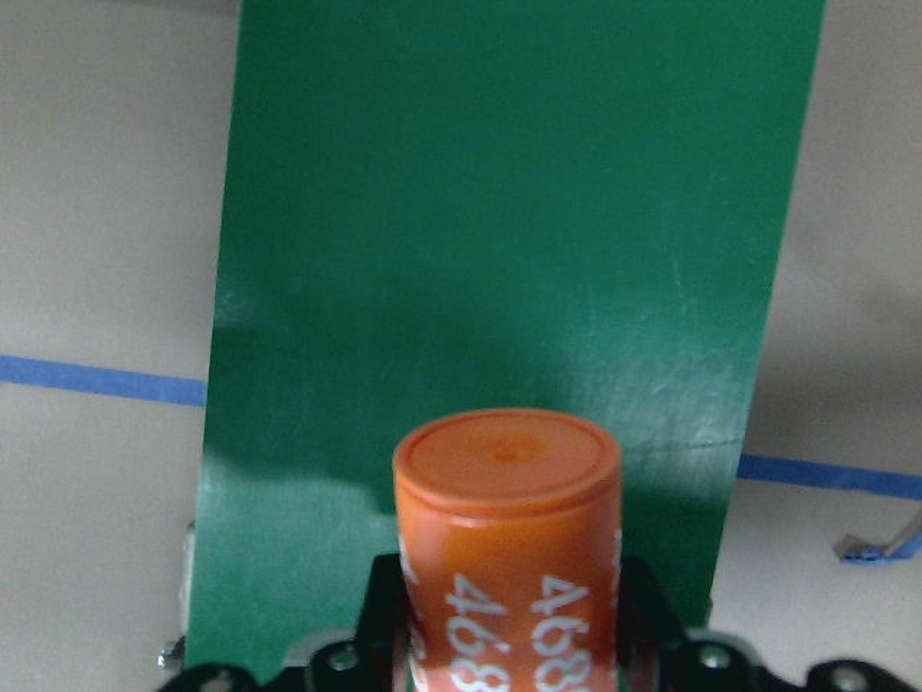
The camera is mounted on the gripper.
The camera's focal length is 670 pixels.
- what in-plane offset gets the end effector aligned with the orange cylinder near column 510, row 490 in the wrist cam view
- left 0.1 in, then up 1.4 in
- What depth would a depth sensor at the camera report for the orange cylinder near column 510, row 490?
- 4.9 in
